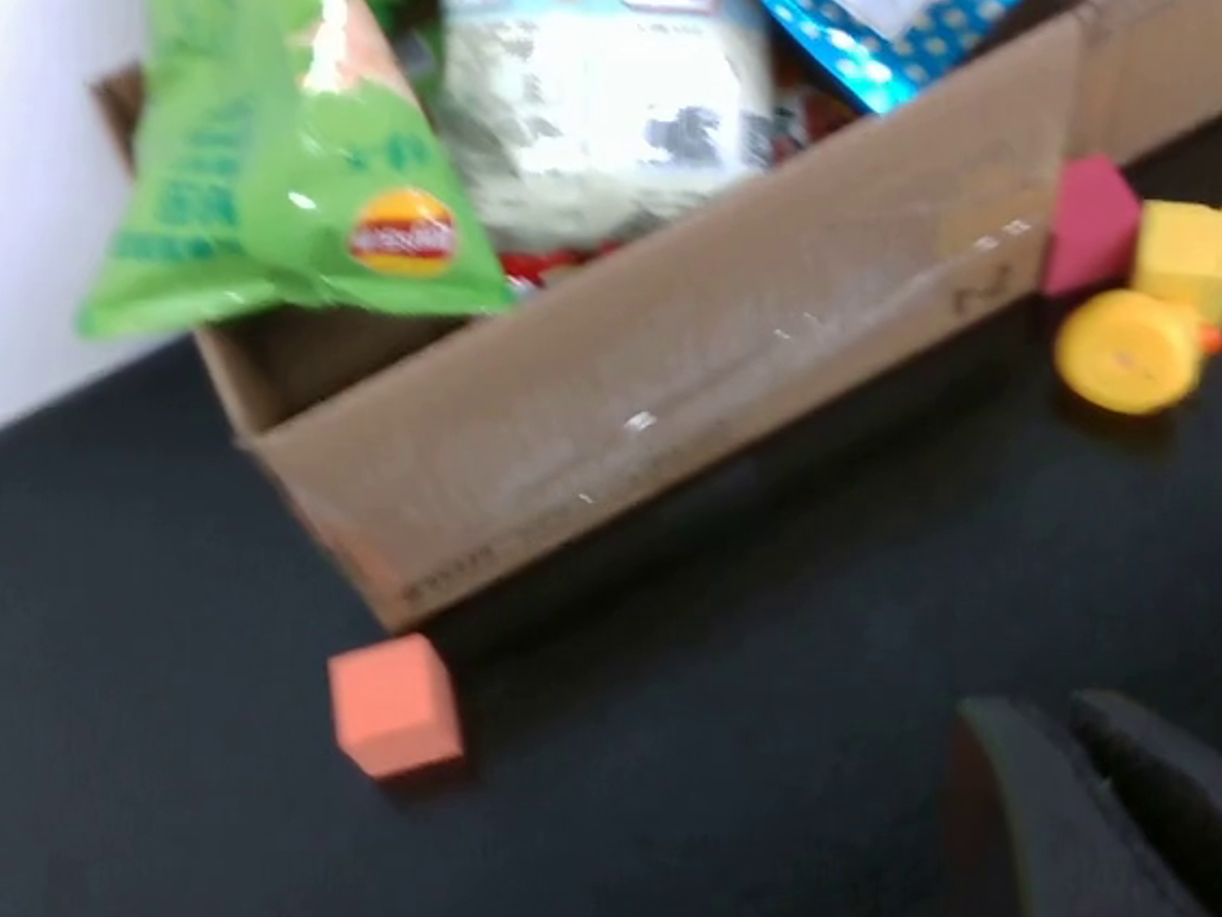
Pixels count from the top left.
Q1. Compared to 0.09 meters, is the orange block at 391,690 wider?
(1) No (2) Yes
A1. 1

